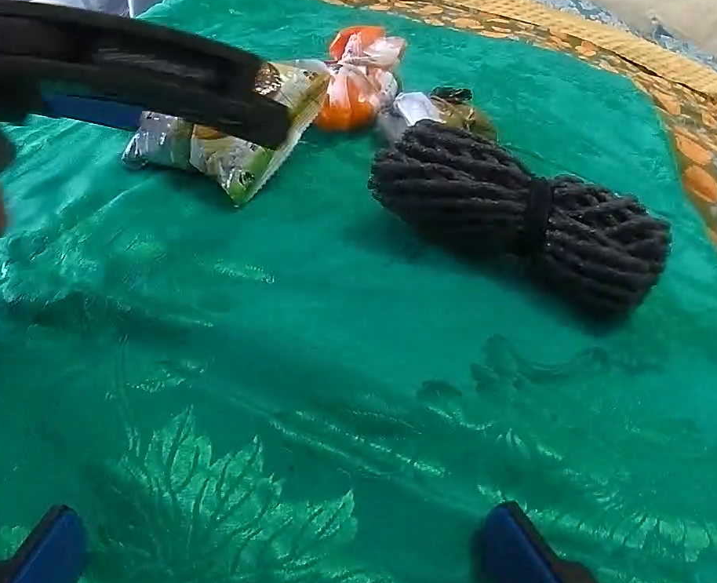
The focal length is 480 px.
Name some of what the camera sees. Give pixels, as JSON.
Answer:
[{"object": "snack bag", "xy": [232, 146]}]

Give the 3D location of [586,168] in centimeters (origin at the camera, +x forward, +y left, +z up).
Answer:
(29.2, -15.4, 8.7)

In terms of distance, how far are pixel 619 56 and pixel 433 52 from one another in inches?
25.31

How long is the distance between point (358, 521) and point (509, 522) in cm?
3.5

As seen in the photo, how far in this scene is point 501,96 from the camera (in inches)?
15.27

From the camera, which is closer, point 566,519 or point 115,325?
point 566,519

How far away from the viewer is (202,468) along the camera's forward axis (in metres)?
0.106

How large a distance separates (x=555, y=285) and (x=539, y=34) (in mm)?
773

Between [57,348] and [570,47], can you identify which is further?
[570,47]

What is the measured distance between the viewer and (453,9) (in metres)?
0.834

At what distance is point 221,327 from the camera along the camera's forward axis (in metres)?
0.143

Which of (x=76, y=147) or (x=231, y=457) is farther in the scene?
(x=76, y=147)

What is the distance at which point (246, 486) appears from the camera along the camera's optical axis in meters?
0.105

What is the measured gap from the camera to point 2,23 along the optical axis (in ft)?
0.249

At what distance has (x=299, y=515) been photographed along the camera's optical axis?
0.101m

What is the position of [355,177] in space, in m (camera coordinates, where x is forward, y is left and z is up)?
(0.231, 0.000, 0.055)

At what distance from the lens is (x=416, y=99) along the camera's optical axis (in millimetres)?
251

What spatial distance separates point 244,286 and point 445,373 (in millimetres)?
72
